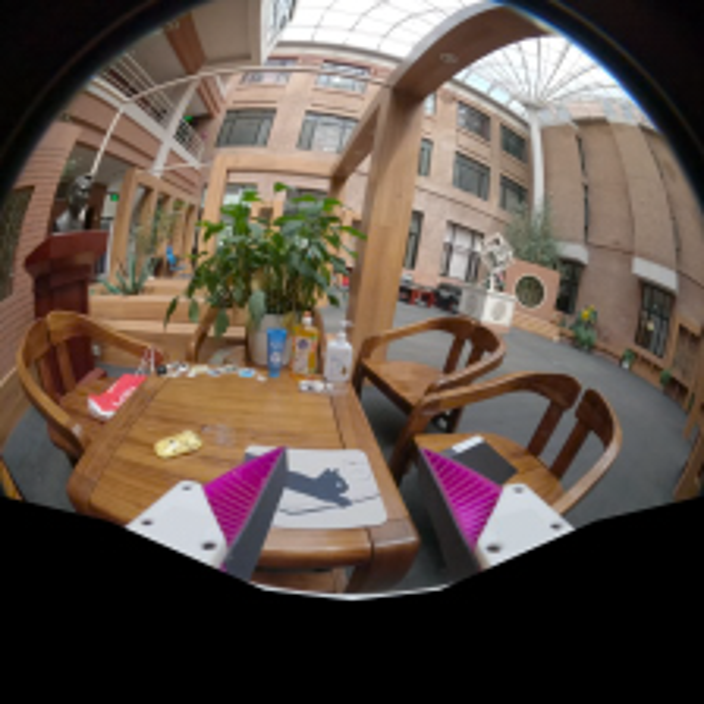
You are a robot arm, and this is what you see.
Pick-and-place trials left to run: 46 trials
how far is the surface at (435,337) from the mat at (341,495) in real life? 4.08 m.
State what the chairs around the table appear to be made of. The chairs appear to be made of wood.
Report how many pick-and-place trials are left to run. 46 trials
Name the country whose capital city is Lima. Lima is the capital of Peru.
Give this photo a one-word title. Atrium
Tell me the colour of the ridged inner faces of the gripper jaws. The ridged inner faces of the jaws are magenta.
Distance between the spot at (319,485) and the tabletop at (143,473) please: 0.35 m.
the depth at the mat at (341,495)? 0.45 m.
